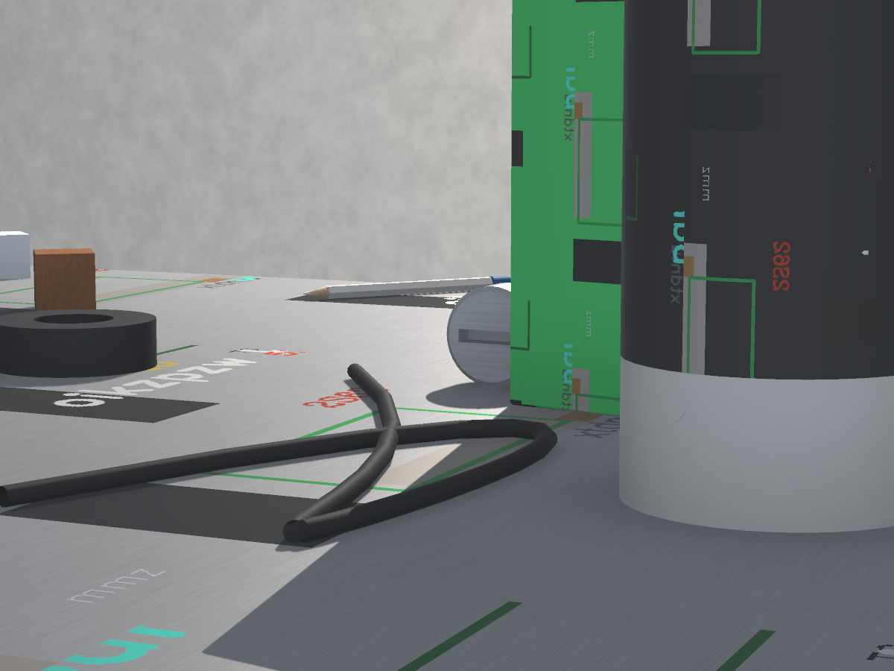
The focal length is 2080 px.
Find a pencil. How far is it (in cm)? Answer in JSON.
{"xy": [406, 287], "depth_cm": 109.1}
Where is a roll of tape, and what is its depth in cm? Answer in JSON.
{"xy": [77, 343], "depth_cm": 80.3}
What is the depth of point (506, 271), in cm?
382.8
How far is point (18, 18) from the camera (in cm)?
450.6
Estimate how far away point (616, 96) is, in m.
0.702
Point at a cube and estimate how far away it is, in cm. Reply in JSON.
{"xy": [64, 279], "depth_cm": 101.4}
